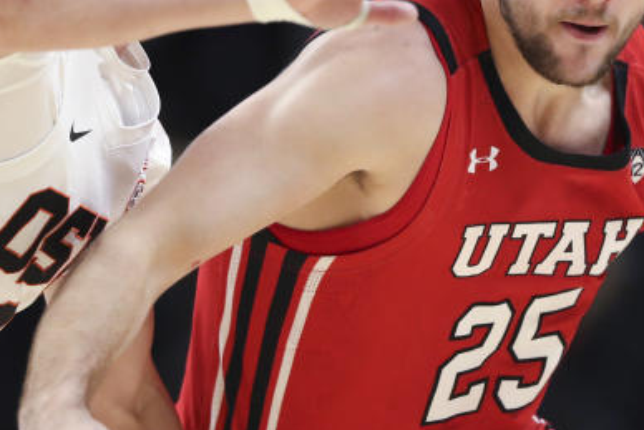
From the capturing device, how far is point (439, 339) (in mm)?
8881

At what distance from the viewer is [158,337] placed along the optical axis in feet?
58.3

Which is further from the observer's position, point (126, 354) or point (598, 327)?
point (598, 327)

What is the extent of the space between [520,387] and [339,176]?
1.21 m

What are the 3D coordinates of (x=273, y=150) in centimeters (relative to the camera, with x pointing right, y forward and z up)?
(-10, 798, 13)

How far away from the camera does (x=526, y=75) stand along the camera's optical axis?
8.86m

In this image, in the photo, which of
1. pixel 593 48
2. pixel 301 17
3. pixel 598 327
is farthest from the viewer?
pixel 598 327

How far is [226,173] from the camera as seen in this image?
312 inches

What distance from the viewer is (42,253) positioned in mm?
8388

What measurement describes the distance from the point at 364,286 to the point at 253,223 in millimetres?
792

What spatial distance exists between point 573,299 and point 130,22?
2.38 metres

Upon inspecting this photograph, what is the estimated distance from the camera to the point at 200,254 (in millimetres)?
7887

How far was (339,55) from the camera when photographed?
822 cm

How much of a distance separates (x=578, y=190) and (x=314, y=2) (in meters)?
1.96

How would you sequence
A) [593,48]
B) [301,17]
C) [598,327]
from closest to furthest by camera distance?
[301,17] → [593,48] → [598,327]

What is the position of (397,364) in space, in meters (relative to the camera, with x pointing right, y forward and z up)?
(0.17, 8.87, -0.33)

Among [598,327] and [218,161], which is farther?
[598,327]

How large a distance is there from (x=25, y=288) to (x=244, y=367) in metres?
0.72

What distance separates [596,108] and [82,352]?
2.09 metres

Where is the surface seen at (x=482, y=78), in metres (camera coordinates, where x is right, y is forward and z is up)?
(0.35, 8.70, 0.29)

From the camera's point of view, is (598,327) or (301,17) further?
(598,327)

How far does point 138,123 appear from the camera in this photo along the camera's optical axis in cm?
880

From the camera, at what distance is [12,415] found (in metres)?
17.7
